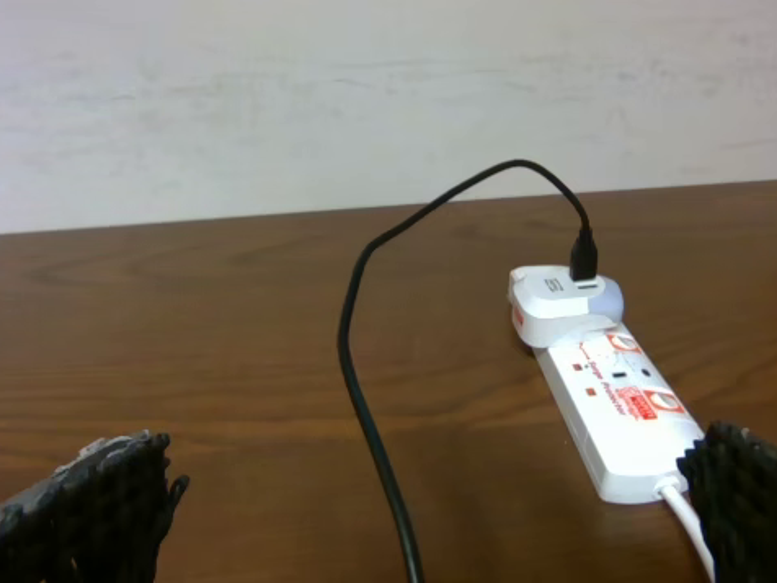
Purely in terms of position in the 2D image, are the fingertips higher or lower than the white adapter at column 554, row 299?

lower

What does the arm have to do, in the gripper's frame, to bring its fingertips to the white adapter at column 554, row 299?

right by 0.087 meters; down by 0.080 meters; forward by 0.240 meters

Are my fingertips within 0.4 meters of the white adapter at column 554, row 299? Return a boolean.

true

